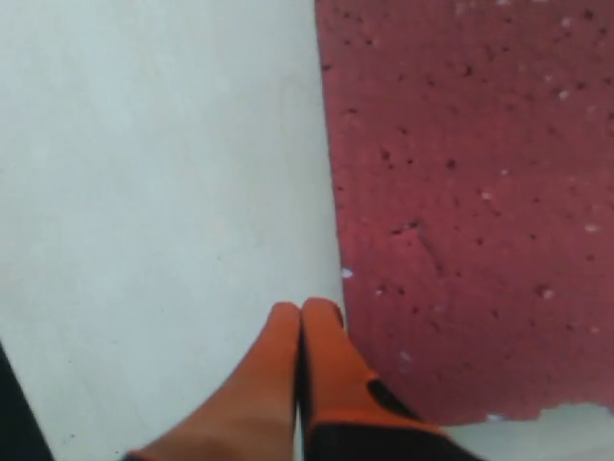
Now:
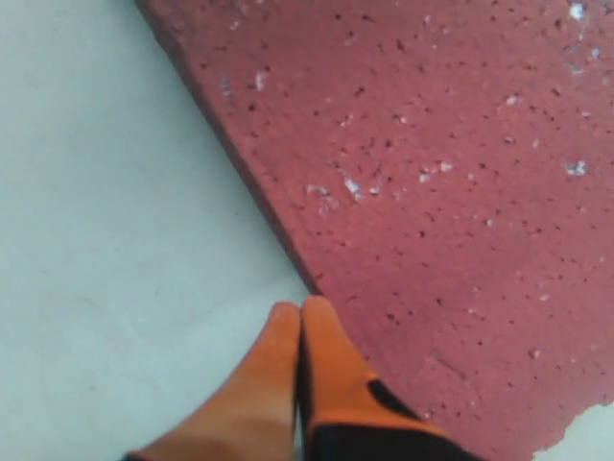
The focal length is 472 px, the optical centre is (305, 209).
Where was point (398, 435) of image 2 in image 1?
on the gripper
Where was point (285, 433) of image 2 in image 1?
on the gripper
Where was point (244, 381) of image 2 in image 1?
on the gripper
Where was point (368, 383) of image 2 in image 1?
on the gripper
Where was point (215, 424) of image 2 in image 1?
on the gripper
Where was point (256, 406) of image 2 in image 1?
on the gripper
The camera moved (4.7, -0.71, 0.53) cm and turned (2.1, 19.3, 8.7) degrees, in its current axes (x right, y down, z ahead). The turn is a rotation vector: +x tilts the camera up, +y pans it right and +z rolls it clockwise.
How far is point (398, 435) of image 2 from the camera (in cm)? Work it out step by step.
In image 1: it moves with the camera, so can't triangulate
Depth ≈ 6.5 cm
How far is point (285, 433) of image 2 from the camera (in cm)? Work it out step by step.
In image 1: it moves with the camera, so can't triangulate
Depth ≈ 6.4 cm
